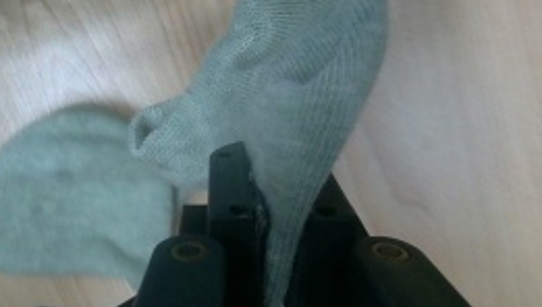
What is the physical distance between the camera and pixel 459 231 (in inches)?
8.99

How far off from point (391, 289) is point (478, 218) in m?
0.18

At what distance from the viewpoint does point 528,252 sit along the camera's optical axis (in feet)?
0.78

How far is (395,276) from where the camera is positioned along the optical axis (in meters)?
0.07

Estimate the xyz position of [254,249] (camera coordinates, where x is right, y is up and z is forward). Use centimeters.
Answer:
(-0.3, -1.6, 7.7)

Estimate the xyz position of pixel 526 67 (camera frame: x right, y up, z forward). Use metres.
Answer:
(0.111, 0.038, 0.213)

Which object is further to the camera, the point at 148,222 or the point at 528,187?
the point at 528,187

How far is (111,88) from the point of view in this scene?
185mm

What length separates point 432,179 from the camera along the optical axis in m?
0.22

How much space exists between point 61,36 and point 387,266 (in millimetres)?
161

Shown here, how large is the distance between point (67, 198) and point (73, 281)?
0.05m

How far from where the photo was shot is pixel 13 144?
0.17 m

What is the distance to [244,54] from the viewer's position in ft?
0.37

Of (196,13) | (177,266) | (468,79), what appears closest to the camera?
(177,266)

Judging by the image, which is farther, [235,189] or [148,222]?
[148,222]

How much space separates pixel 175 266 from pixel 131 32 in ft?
0.46

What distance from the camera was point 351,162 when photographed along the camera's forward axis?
0.21 meters

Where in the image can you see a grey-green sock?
[297,79]
